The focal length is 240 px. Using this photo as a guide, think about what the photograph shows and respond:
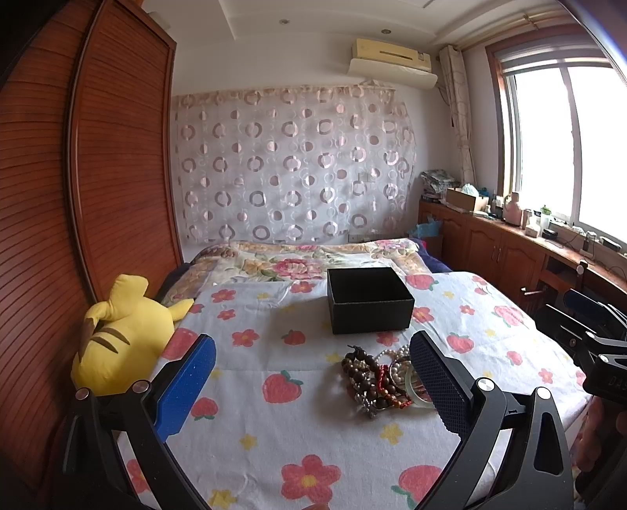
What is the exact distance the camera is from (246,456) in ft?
0.587

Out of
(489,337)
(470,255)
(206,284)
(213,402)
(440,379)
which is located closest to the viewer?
(440,379)

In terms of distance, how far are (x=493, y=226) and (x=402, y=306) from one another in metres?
1.483

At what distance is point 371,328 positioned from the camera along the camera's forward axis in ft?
1.181

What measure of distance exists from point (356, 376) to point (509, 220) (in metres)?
1.826

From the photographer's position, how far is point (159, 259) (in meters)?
1.042

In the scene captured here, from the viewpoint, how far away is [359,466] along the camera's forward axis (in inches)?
6.66

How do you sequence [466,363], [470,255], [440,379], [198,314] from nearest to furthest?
[440,379]
[466,363]
[198,314]
[470,255]

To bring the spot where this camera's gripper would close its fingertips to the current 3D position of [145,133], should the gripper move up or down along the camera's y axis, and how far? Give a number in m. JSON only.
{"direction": "up", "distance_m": 0.664}

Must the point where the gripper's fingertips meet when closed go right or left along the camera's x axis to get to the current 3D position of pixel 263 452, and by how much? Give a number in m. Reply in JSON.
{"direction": "left", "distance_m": 0.049}

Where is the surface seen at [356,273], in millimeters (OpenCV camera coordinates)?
(82, 12, 454)

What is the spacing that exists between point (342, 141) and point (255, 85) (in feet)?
3.229

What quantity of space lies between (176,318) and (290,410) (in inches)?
23.65

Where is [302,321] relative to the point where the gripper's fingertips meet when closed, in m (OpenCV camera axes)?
(-0.018, 0.058, 0.269)

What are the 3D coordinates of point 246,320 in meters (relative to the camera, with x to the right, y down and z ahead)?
(-0.116, 0.093, 0.403)

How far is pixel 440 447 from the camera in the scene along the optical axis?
6.78 inches

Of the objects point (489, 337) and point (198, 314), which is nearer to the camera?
point (489, 337)

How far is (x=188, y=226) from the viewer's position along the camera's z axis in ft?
6.906

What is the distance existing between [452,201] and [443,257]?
503mm

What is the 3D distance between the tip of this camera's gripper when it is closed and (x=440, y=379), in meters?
0.074

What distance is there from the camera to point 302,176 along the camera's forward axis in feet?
6.793

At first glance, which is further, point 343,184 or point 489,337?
point 343,184

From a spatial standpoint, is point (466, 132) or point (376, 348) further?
point (466, 132)

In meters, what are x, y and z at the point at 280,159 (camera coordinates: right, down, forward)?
(-0.290, -0.951, 1.988)

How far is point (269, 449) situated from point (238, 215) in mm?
2159

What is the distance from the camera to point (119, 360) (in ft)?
1.267

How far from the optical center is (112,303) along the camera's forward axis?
464 mm
